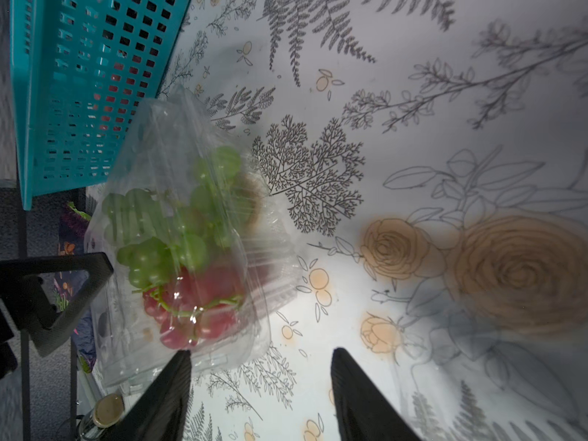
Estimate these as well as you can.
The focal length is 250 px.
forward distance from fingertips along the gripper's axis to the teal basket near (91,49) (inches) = 7
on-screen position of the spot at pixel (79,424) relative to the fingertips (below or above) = below
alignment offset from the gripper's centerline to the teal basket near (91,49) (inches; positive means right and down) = (-5, -5)
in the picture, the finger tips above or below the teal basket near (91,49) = below
